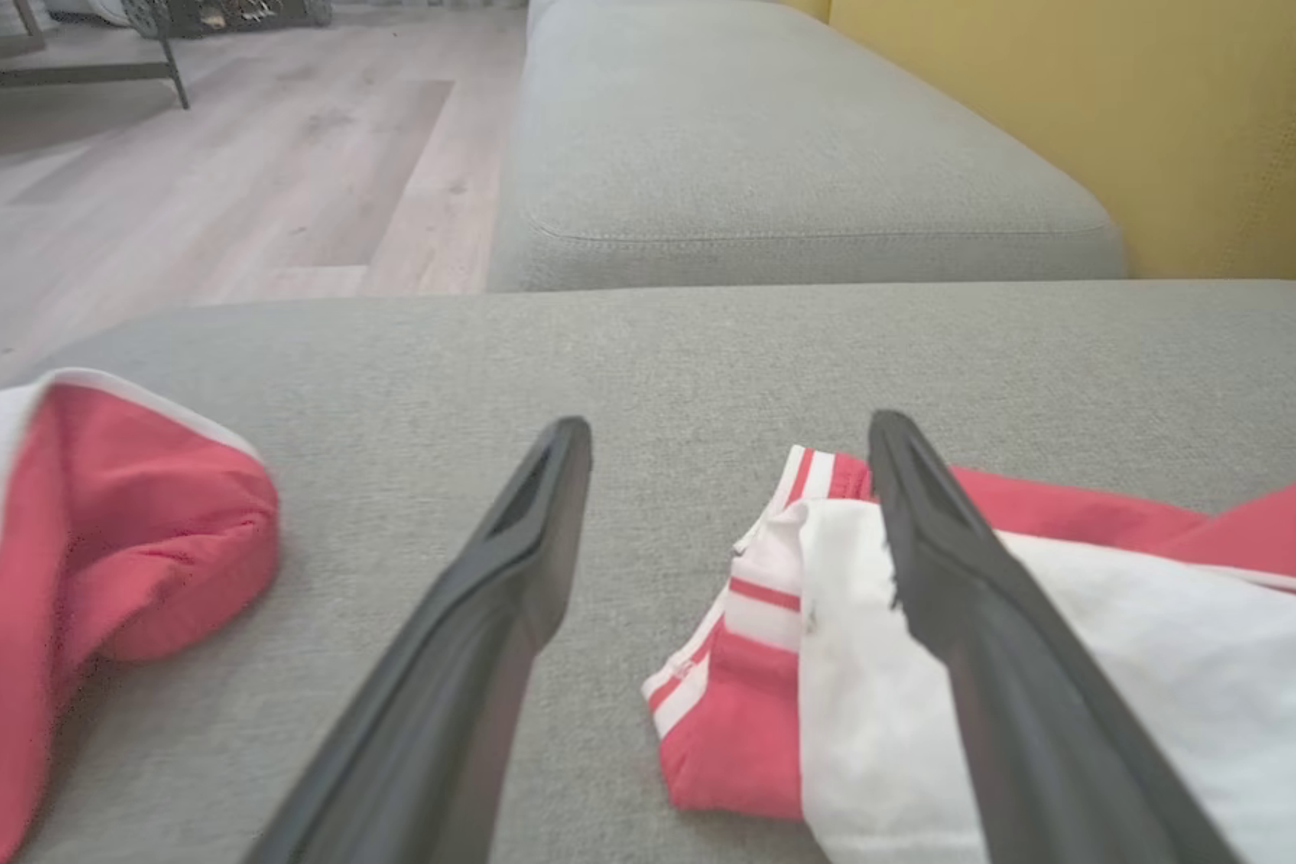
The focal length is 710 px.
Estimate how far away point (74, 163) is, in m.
1.422
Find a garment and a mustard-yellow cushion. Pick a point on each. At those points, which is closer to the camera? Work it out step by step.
Garment: at (48, 541), depth ≈ 16.6 cm
Mustard-yellow cushion: at (1267, 13), depth ≈ 53.8 cm
Comparison: 16.6 < 53.8
Closer: garment
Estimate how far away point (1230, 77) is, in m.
0.573
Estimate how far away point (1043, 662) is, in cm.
6.4
